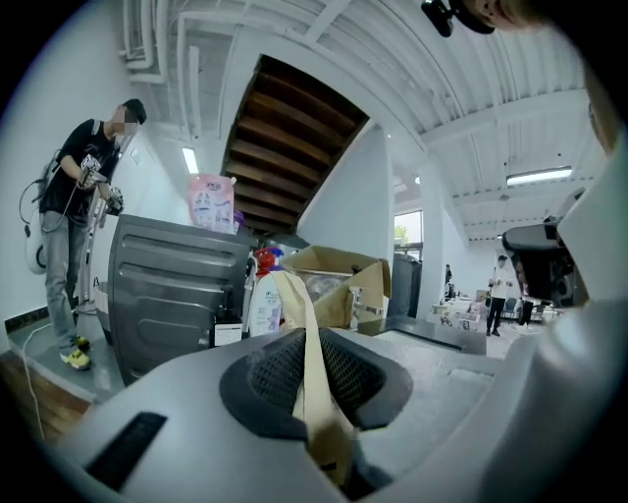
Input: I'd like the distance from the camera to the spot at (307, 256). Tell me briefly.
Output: Close to 105 cm.
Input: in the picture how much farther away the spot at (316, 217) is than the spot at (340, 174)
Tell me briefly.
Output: Estimated 35 cm.
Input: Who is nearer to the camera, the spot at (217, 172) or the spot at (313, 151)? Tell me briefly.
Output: Closer: the spot at (313, 151)
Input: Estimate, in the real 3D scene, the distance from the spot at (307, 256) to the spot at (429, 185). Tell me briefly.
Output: approx 190 cm
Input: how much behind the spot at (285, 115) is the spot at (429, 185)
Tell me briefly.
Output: Looks like 36 cm.
